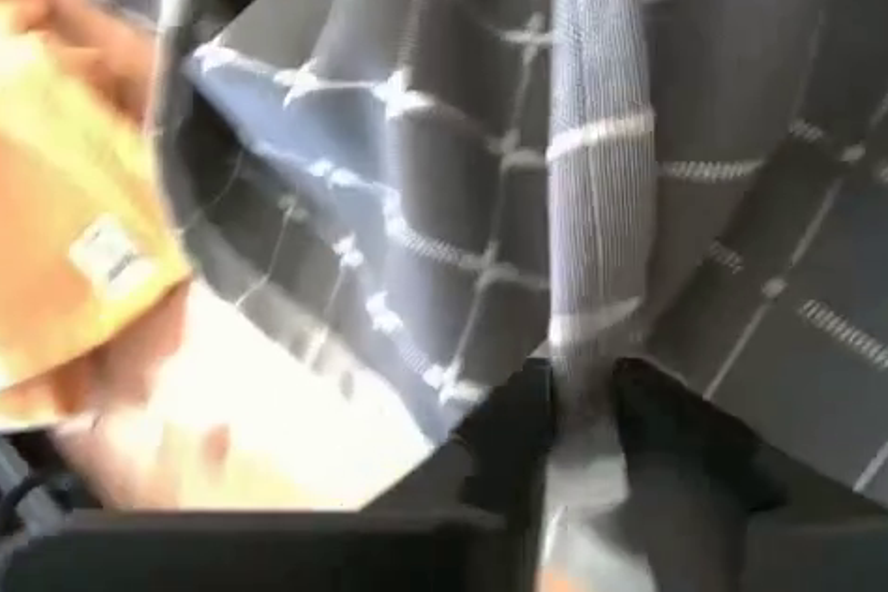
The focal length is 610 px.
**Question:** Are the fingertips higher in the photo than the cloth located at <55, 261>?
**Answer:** No.

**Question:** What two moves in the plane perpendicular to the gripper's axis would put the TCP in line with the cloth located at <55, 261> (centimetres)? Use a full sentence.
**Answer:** Aligning the claw with the cloth located at <55, 261> in gripper coordinates takes 21.5 cm to the left and 2.6 cm down.

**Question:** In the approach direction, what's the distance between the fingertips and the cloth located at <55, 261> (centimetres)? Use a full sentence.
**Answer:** The forward distance from the fingertips along the tool axis to the cloth located at <55, 261> is 14.9 cm.

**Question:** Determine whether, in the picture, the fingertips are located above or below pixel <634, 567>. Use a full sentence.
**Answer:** In the picture, the fingertips are above pixel <634, 567>.

